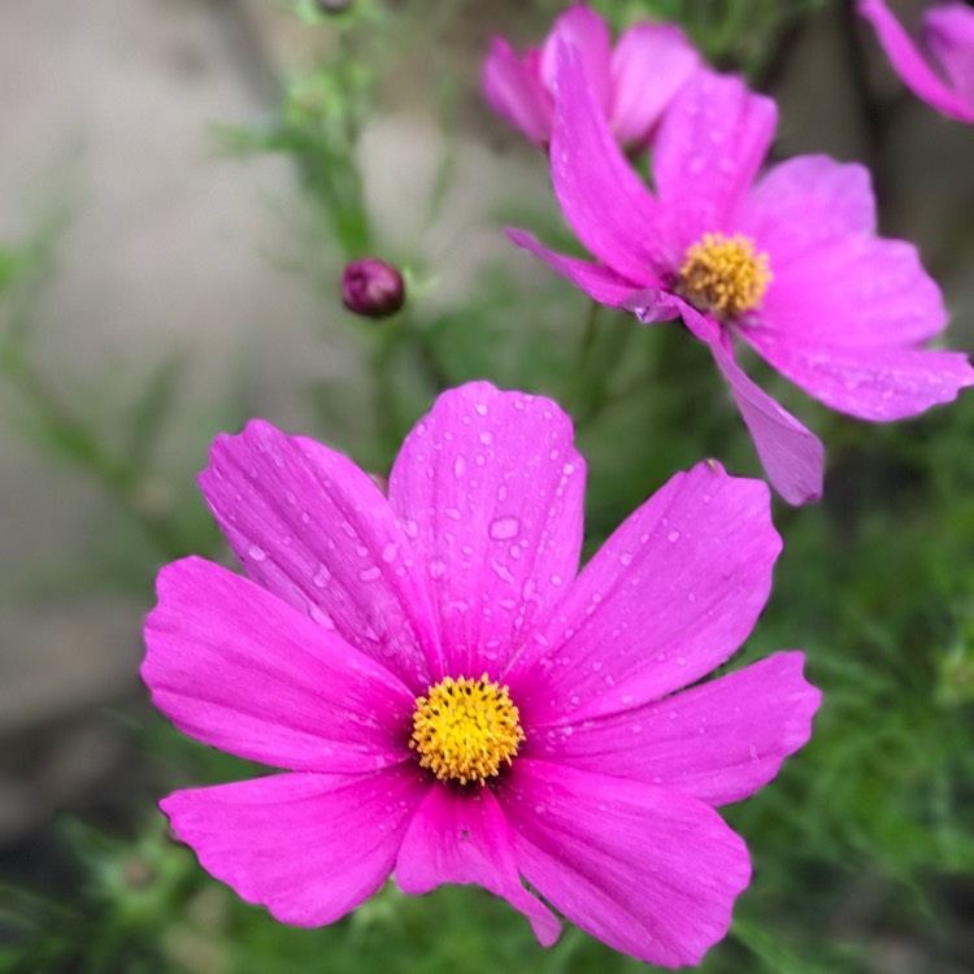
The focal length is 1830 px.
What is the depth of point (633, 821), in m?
0.189
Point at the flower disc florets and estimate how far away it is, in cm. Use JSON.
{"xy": [465, 729], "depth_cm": 19.8}
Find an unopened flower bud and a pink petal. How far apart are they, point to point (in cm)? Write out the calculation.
Unopened flower bud: at (372, 288), depth: about 22.4 cm
Pink petal: at (491, 517), depth: about 20.0 cm
Offset across the image: about 3.1 cm
Depth offset = 22.4 - 20.0 = 2.4 cm
Distance = sqrt(offset across the image^2 + depth offset^2) = sqrt(3.1^2 + 2.4^2) = 3.9 cm
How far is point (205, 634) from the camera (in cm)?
18.6
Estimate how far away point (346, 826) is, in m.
0.189
